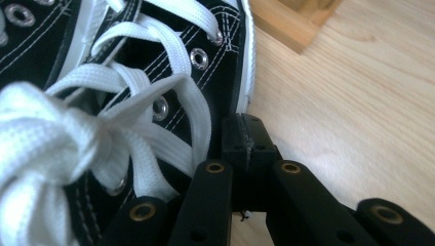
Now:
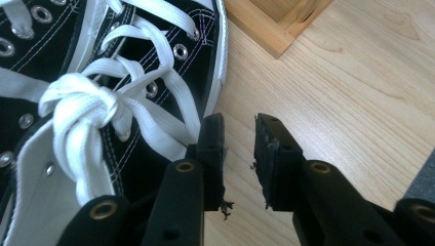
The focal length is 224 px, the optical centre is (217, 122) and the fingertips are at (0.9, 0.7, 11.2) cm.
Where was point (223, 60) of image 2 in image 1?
[251, 72]
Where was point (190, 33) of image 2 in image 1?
[211, 34]
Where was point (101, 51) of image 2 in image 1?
[91, 58]
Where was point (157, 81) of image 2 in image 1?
[168, 96]
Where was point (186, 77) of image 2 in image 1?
[206, 92]
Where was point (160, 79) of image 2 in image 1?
[172, 92]
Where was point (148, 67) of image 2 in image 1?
[156, 77]
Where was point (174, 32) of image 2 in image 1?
[192, 32]
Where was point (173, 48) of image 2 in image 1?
[190, 54]
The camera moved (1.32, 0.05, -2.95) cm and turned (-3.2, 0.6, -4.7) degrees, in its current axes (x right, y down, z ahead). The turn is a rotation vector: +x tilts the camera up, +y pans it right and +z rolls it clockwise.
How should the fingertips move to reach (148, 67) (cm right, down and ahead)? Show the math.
In image 1: (156, 77)
Lens distortion: small
With the camera's turn undone = (156, 77) rotated by (3.2, -0.6, 4.7) degrees = (157, 59)
Disparity in x = 157 - 148 = 9 px, too small to triangulate
Depth ≈ 12.0 cm
Right of the camera = (x - centre x) · depth / focal length = (148 - 217) · 12.0 / 224 = -3.7 cm
Down from the camera = (y - centre y) · depth / focal length = (67 - 122) · 12.0 / 224 = -2.9 cm
Offset = (right, down, depth) - fingertips = (-3.7, -2.9, 12.0) - (0.9, 0.7, 11.2) = (-4.6, -3.6, 0.8) cm
Would the fingertips close on that exact spot? no
